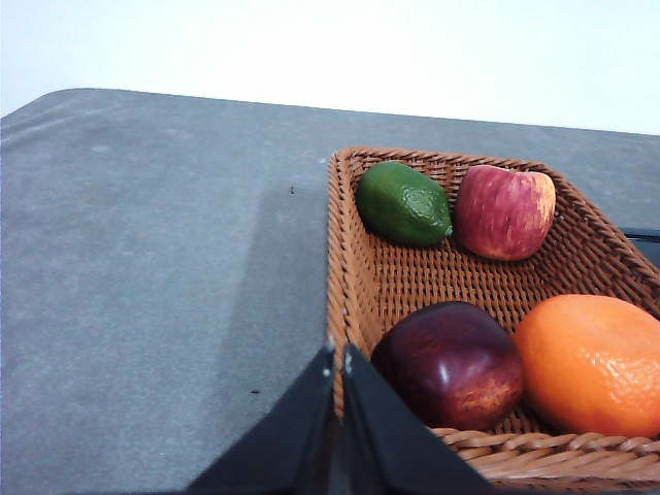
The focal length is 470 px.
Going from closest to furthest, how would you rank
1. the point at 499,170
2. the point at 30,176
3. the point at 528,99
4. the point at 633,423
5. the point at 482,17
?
the point at 633,423 → the point at 499,170 → the point at 30,176 → the point at 482,17 → the point at 528,99

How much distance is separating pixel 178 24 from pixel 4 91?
0.908 ft

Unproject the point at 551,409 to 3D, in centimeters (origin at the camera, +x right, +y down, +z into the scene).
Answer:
(9.6, 7.6, 21.8)

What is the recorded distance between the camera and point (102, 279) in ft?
1.059

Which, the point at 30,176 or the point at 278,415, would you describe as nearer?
the point at 278,415

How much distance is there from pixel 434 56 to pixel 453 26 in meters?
0.044

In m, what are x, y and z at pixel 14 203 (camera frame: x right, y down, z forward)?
(-0.276, -0.036, 0.396)

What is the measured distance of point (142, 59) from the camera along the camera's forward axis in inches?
26.03

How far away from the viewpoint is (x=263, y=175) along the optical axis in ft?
1.607

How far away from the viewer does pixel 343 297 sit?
0.230m

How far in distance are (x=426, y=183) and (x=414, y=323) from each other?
167 millimetres

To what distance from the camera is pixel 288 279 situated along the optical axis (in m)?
0.342

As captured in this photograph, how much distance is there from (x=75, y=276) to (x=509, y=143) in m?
0.551

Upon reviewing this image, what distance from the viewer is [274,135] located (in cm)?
59.3

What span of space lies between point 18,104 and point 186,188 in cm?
42.7

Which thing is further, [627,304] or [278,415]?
[627,304]

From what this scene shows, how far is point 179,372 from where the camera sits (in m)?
0.263

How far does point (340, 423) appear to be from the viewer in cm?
11.9

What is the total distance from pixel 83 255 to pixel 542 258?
0.346 m

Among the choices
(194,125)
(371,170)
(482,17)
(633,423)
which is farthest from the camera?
(482,17)

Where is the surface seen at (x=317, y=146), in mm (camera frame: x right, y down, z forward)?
(-32, -122, 571)

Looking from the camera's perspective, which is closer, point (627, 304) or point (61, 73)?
point (627, 304)

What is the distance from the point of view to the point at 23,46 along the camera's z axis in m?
0.642
